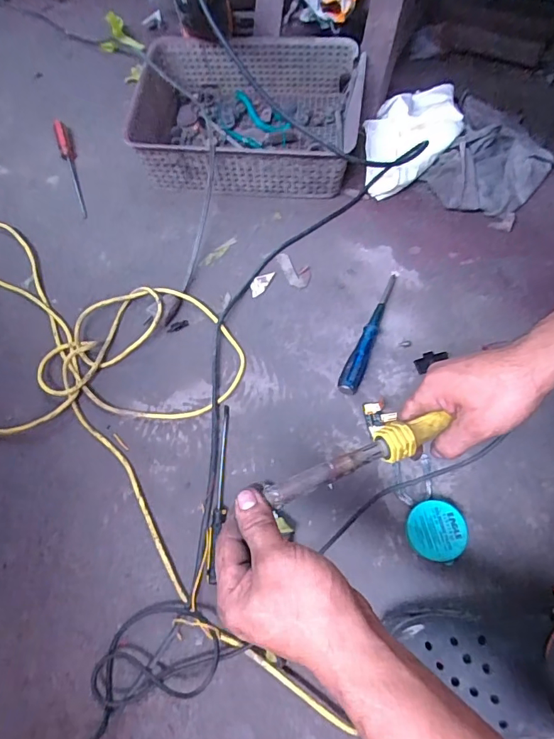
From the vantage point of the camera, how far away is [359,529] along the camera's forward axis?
537 millimetres

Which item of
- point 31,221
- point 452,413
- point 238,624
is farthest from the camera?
point 31,221

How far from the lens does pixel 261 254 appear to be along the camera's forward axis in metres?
0.711

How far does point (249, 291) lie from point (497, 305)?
36.3cm

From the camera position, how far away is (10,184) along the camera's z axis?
0.769 metres

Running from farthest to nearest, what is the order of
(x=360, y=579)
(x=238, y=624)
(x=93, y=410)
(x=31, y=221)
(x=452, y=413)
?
1. (x=31, y=221)
2. (x=93, y=410)
3. (x=360, y=579)
4. (x=452, y=413)
5. (x=238, y=624)

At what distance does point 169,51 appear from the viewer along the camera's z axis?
2.529 ft

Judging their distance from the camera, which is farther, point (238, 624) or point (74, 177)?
point (74, 177)

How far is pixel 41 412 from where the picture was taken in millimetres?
602

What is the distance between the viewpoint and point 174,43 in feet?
2.473

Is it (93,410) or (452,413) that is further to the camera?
(93,410)

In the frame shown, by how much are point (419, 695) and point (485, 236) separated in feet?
2.122

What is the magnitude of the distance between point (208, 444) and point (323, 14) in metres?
0.749

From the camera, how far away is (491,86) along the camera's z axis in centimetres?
86.6

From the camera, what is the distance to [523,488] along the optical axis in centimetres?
55.7

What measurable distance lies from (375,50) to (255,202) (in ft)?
1.066

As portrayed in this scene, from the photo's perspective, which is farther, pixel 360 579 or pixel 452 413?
pixel 360 579

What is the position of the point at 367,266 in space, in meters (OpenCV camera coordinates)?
(0.137, -0.156, 0.692)

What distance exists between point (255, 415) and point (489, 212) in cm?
49.8

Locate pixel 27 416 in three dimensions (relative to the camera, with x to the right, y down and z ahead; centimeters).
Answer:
(-32.9, 6.2, 60.2)

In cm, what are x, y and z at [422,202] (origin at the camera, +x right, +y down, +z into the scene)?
(23.7, -27.2, 74.4)

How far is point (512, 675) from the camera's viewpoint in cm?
42.2

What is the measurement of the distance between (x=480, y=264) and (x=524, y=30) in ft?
1.894
